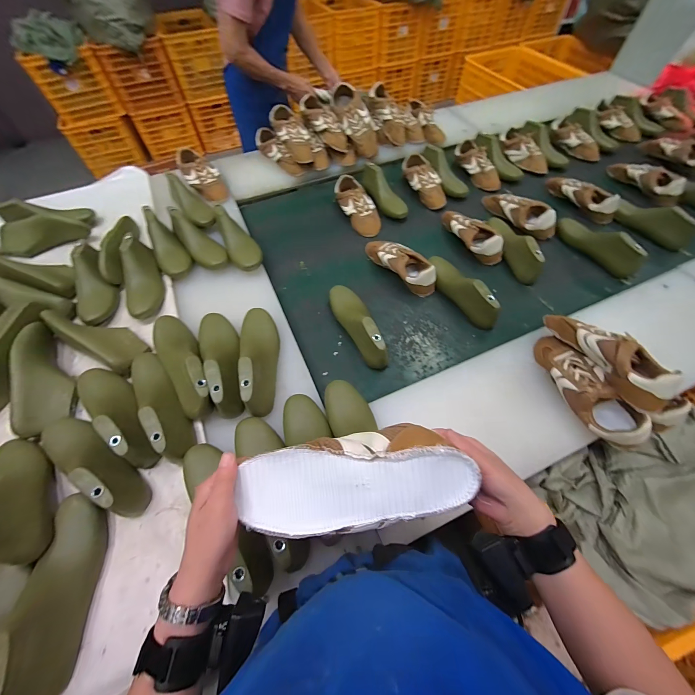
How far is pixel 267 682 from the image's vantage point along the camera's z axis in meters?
0.200

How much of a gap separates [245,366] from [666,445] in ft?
2.864

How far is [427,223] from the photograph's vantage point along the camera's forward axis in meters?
0.968

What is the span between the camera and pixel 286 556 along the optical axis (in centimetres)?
41.1

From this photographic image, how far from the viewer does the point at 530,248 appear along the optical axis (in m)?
0.792

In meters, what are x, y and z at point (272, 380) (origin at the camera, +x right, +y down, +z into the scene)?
(-0.155, 0.069, 0.616)

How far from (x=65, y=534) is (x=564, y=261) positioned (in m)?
1.290

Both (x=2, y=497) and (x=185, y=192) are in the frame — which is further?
(x=185, y=192)

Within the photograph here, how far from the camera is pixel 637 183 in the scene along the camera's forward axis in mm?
1020

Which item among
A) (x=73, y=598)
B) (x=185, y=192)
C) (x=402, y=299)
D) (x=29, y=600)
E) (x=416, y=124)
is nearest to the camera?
(x=29, y=600)

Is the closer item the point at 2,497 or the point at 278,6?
the point at 2,497

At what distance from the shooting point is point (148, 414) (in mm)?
510

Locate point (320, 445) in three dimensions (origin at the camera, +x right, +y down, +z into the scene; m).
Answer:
(-0.029, 0.103, 0.313)

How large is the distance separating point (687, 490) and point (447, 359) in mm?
528

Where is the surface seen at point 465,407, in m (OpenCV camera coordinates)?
(0.242, 0.123, 0.608)

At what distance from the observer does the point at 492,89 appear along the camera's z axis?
1.722 m

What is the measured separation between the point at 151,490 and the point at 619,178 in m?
1.665

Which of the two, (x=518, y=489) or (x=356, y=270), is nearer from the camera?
(x=518, y=489)

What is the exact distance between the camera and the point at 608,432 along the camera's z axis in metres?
0.514

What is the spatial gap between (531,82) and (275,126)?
1.801 m

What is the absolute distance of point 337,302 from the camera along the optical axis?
2.498 ft

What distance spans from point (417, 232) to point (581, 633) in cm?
93.6

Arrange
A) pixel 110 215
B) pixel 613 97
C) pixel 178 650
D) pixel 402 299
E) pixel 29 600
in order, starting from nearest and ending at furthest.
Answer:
pixel 178 650
pixel 29 600
pixel 402 299
pixel 110 215
pixel 613 97
